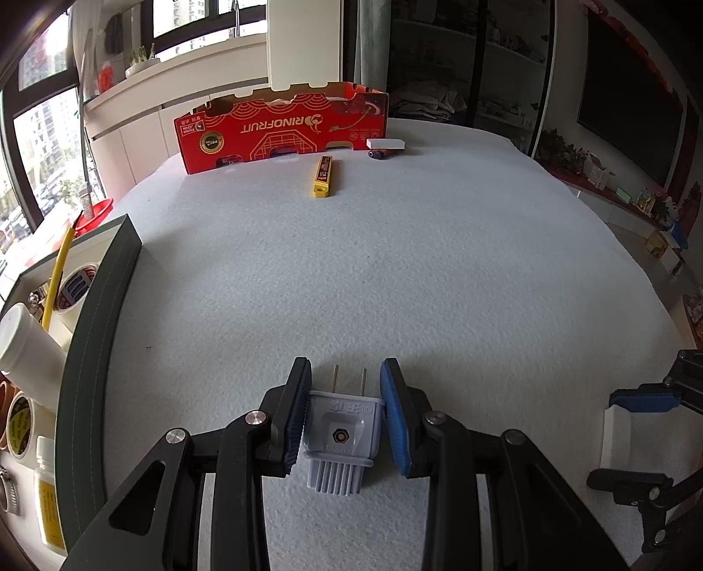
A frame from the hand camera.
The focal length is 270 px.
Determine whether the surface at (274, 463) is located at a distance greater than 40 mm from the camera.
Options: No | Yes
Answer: Yes
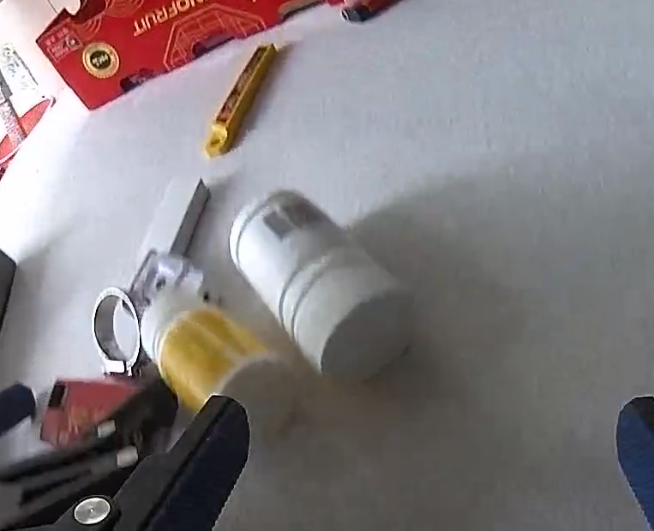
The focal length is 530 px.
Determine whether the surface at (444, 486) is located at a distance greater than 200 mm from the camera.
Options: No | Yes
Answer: No
